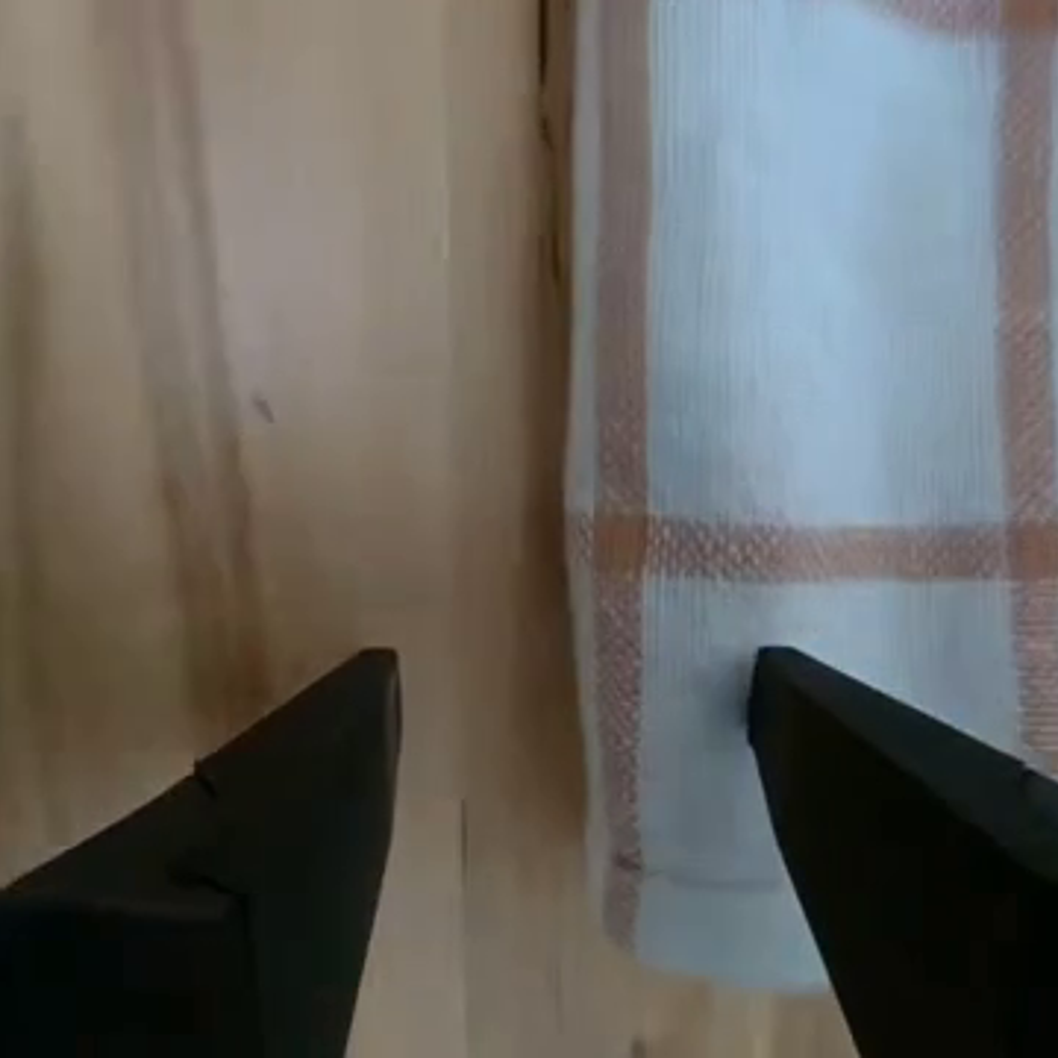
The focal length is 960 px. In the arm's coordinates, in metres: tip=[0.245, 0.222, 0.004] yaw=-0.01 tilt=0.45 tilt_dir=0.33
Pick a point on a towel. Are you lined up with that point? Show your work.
Towel: pixel (912, 442)
Going straight down, the gripper lands at: (570, 682)
Offset right in the image ≈ 0.045 m
Offset up in the image ≈ 0.026 m
Image right, in the arm's axes = (cos(yaw), sin(yaw)) = (cos(-0.01), sin(-0.01)) = (1.000, -0.010)
Image up, in the arm's axes = (-sin(yaw), cos(yaw)) = (0.010, 1.000)
Move = offset right * image right + offset up * image up = 0.045 * (1.000, -0.010) + 0.026 * (0.010, 1.000) = (0.045, 0.026) m
New position = tip + move = (0.245, 0.222) + (0.045, 0.026) = (0.290, 0.248) m
Length of the move = sqrt(0.045^2 + 0.026^2) = 0.052 m
Lined up (within 0.02 m)? 0.052 >= 0.02, so no
